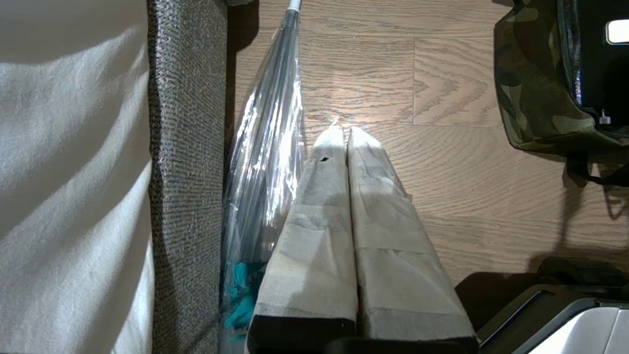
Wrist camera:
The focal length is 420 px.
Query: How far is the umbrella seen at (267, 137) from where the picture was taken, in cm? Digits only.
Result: 59.6
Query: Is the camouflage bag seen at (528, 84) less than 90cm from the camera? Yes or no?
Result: yes
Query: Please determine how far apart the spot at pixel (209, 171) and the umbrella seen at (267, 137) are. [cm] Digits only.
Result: 17.1
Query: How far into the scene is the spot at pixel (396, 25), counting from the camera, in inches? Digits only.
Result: 24.9
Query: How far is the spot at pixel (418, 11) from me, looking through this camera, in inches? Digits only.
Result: 24.9
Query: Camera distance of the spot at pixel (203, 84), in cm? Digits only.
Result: 39.9
